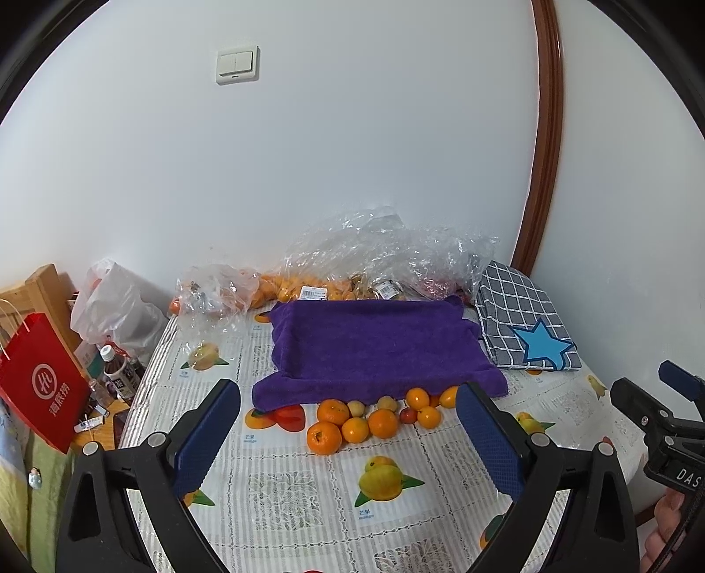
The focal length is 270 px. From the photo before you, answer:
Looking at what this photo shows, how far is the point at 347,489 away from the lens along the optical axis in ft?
0.840

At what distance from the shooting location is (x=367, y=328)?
51.1 cm

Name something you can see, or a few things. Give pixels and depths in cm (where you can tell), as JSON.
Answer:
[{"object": "purple towel", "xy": [375, 347], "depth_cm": 46.7}, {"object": "fruit-print tablecloth", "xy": [287, 489], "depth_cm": 24.9}, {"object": "red paper bag", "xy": [39, 388]}, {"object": "blue star", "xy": [528, 334], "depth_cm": 48.0}]

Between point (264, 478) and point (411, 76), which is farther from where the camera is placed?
point (411, 76)

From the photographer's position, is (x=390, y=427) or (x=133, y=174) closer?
(x=390, y=427)

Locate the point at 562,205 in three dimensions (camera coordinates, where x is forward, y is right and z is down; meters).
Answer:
(0.545, 0.603, -0.281)

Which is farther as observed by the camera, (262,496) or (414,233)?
(414,233)

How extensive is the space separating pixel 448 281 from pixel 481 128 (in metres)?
0.415

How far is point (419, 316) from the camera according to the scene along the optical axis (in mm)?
539

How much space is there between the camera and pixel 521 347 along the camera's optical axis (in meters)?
0.448

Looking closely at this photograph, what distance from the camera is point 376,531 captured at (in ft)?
0.695

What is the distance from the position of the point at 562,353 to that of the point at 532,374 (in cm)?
10.3

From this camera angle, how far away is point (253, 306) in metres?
0.542

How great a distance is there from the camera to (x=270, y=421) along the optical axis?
32.8 cm

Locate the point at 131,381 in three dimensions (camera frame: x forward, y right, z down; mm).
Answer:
(391, -431, 152)

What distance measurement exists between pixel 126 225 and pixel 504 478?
78.2 cm

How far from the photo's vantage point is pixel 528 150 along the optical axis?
0.554 meters

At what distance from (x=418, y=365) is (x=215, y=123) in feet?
2.048
